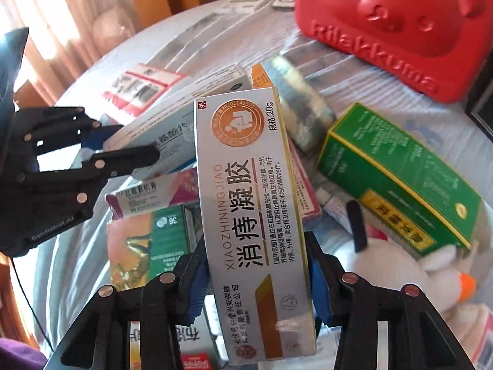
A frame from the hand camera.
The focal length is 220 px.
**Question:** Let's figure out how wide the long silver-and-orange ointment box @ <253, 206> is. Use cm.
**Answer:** About 4.3cm, judging by the image.

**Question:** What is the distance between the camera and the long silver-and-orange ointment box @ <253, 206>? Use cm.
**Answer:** The depth is 9.5cm.

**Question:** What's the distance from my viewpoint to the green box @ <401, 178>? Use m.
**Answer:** It's roughly 0.120m from the lens.

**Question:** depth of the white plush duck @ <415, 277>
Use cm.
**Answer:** About 12.0cm from the camera.

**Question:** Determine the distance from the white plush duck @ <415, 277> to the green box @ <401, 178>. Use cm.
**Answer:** Somewhere around 7.9cm.

